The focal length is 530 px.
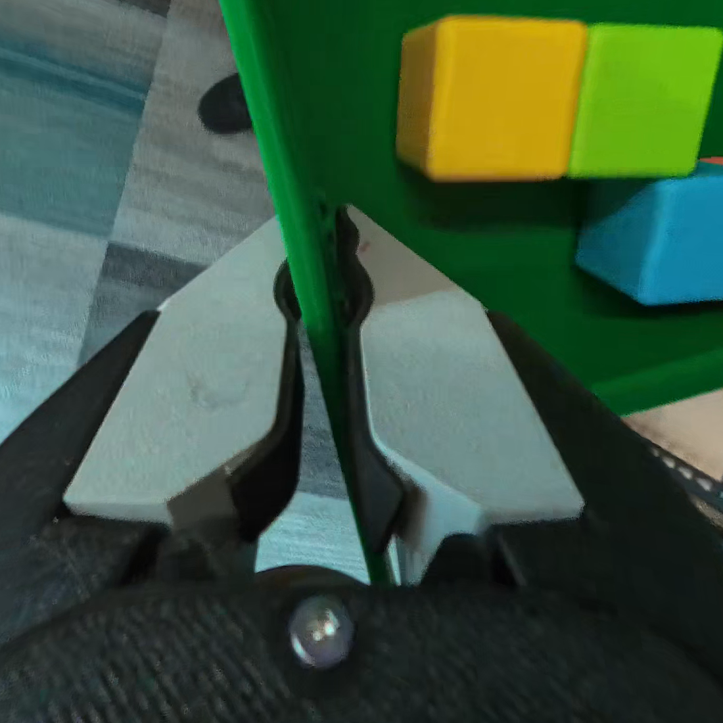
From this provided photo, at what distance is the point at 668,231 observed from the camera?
6.03 inches

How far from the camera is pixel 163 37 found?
0.924m

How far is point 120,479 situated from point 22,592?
0.048 ft

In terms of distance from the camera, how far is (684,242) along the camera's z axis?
0.156 metres

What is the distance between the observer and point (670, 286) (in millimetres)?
163

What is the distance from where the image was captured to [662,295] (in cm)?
16.4

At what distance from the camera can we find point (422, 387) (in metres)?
0.083

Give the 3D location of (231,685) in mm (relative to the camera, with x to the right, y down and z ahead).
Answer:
(-12, 27, 52)

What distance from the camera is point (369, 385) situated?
0.082 meters

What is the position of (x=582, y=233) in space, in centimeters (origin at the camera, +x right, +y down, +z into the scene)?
(7.6, -4.7, 18.4)

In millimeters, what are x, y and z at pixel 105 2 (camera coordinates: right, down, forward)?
(-496, -696, 877)

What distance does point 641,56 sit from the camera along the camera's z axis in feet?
0.415

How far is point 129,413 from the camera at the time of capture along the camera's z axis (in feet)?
0.252
